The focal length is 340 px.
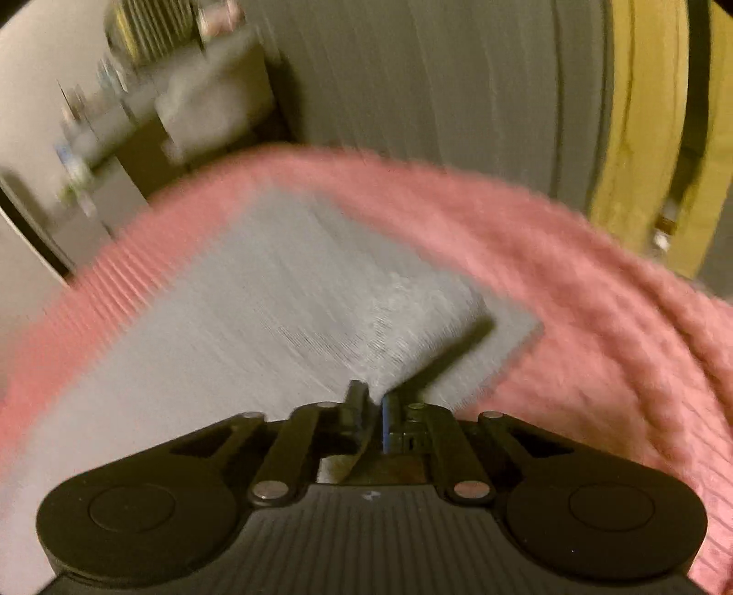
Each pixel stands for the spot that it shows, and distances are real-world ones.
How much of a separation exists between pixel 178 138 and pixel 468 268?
1263mm

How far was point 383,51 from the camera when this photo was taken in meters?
0.849

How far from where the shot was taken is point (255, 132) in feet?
4.670

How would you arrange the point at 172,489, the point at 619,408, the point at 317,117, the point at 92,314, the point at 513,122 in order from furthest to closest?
the point at 317,117
the point at 513,122
the point at 92,314
the point at 619,408
the point at 172,489

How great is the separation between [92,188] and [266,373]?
4.429ft

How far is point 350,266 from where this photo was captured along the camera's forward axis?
27.5 centimetres

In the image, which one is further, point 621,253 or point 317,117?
point 317,117

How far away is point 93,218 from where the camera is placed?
3.194ft

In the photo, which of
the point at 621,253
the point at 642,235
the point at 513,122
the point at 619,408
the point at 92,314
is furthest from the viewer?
the point at 513,122

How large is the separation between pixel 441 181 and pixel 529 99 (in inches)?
23.84

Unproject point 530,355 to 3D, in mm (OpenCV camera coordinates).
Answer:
(100, 27, 203)

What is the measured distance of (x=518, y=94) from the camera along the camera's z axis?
27.05 inches

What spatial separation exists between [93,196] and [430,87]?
127.8 centimetres

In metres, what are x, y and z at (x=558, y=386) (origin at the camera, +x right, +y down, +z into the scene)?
(0.114, 0.045, 0.186)

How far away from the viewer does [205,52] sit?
3.303ft

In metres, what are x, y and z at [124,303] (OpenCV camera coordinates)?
(-0.319, -0.012, 0.355)

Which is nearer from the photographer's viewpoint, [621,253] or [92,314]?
[621,253]

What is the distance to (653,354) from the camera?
16.8 cm

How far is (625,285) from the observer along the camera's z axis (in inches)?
8.02

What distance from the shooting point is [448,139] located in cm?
98.3

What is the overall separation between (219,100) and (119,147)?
0.473 meters

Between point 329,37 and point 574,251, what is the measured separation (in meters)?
1.191

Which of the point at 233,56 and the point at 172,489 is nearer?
the point at 172,489
